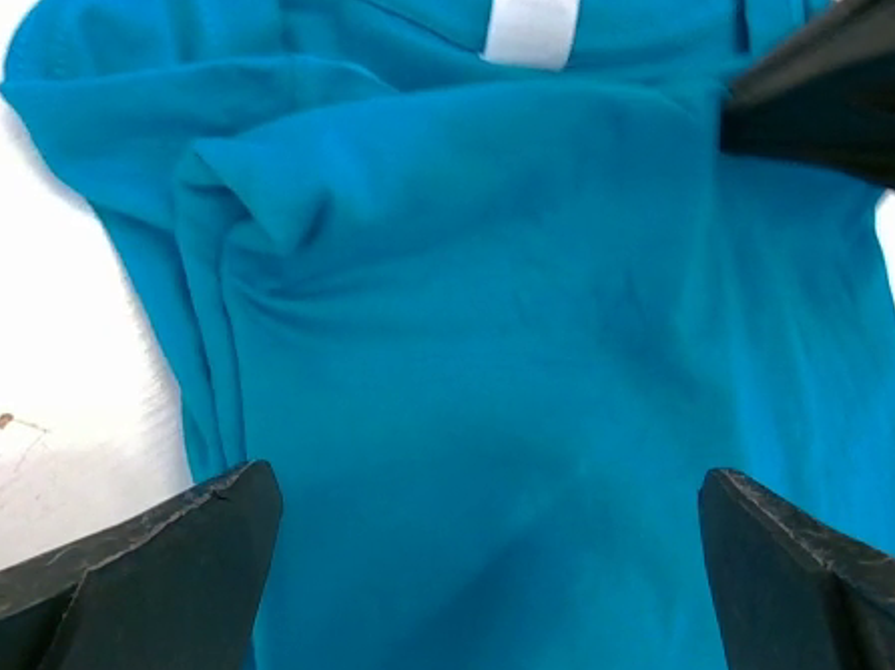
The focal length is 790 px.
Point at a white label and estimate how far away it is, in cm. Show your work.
Pixel: (534, 19)
Endpoints: (490, 20), (574, 32)
Span in the image = sqrt((574 - 490)**2 + (32 - 20)**2) = 85 px
Actual span ~ 2.5 cm
Distance = focal length * actual span / span in the image = 790 * 2.5 / 85 = 23.2 cm
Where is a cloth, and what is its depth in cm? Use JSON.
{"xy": [468, 289], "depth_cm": 18.8}
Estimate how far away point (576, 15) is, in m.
0.228
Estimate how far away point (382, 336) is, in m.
0.180
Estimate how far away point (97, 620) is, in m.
0.088
